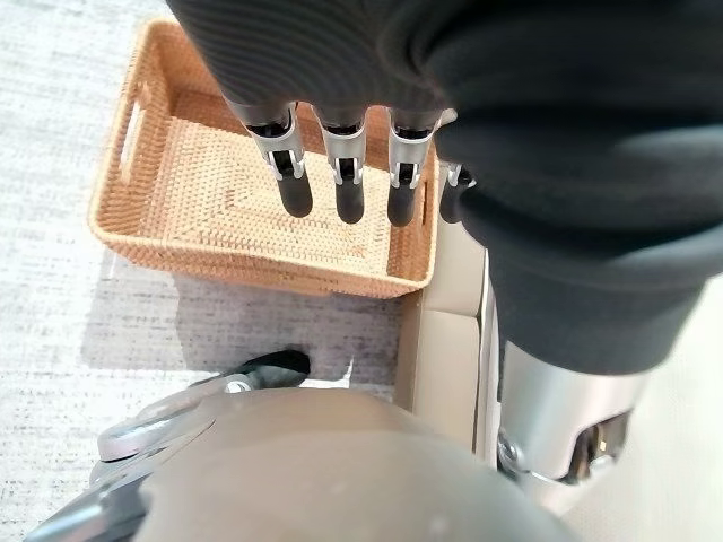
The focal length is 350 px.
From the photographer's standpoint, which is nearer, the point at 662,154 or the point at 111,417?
the point at 662,154

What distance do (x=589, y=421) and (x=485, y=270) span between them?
39.9 centimetres

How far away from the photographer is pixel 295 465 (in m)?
0.13

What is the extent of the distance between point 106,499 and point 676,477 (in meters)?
0.42

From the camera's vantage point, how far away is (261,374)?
1.775 feet

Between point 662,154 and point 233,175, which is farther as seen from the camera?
point 233,175

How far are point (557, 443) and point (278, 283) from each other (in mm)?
444

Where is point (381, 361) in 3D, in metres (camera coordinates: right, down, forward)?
(0.021, 0.126, 0.628)

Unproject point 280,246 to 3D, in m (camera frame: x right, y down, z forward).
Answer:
(-0.128, -0.064, 0.510)

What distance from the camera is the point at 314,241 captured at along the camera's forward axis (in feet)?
1.72

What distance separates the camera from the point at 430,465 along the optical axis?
0.12 metres

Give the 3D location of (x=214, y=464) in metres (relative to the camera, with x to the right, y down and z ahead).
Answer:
(-0.062, 0.070, 0.142)

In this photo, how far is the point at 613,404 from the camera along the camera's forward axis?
0.07 metres

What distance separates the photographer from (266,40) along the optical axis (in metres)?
0.07

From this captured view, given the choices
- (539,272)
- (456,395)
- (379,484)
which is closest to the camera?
(539,272)

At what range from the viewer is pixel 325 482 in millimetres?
116

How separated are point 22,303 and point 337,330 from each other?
0.44 meters

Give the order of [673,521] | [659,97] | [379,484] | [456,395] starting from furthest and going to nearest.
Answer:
1. [456,395]
2. [673,521]
3. [379,484]
4. [659,97]

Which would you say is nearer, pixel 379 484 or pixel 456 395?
pixel 379 484

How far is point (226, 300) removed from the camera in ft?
1.85

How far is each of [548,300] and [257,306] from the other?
55.4 cm

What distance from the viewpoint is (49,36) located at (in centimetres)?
54.5

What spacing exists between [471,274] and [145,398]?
0.49 m
